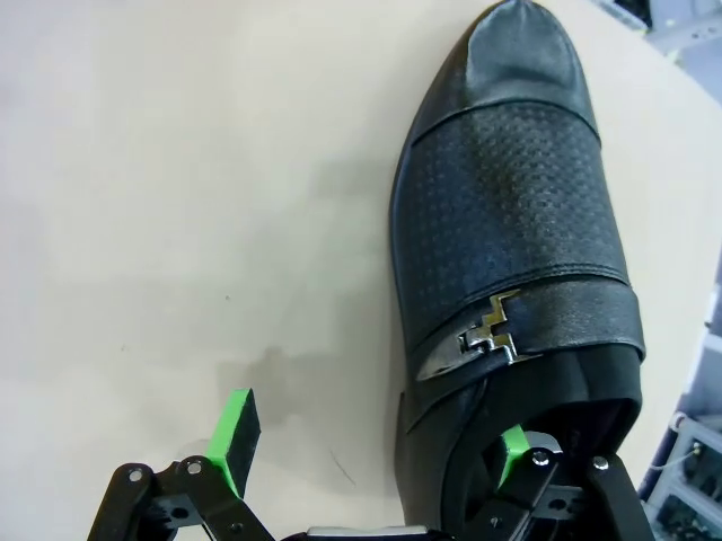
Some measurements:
- Please report the distance between the lens and the shoe at (513, 259).
- 0.131 m
- Please report the distance between the lens and the point at (174, 47).
- 0.157 m
- Please report the distance between the lens and the point at (24, 234).
- 0.157 m
- Please report the distance between the lens and the point at (132, 165).
- 0.163 m
- Please report the distance between the lens and the point at (428, 42).
- 0.174 m
